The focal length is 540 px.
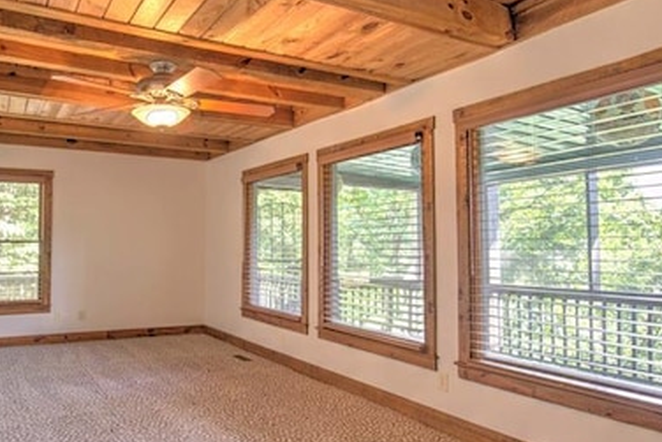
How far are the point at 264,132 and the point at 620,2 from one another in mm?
3526

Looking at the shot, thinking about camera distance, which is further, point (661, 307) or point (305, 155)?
point (305, 155)

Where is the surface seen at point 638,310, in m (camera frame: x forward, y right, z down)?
(2.82, 1.42, 0.42)

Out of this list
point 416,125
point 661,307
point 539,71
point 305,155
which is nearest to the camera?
point 661,307

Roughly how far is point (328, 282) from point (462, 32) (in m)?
2.52

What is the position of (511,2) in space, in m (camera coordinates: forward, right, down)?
(3.22, 0.99, -1.22)

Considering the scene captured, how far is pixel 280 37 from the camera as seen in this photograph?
3232 mm

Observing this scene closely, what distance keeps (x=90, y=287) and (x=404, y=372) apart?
13.7 feet

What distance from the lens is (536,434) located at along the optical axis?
3175 mm

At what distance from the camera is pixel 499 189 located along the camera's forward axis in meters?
3.50

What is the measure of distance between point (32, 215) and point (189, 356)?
2537mm

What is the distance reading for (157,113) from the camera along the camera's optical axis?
136 inches

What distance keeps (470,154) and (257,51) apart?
1502 millimetres

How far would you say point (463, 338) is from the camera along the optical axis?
11.8ft

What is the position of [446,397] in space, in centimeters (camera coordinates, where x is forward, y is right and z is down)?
(371, 73, 115)

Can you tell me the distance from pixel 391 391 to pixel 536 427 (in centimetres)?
117

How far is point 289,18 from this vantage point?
2.98 meters

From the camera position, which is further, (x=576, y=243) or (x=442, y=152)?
(x=442, y=152)

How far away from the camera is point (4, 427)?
3259 mm

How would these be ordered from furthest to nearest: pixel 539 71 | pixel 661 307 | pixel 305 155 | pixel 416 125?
pixel 305 155
pixel 416 125
pixel 539 71
pixel 661 307

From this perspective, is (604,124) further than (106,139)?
No

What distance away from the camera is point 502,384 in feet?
11.0

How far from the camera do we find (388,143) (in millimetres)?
4259
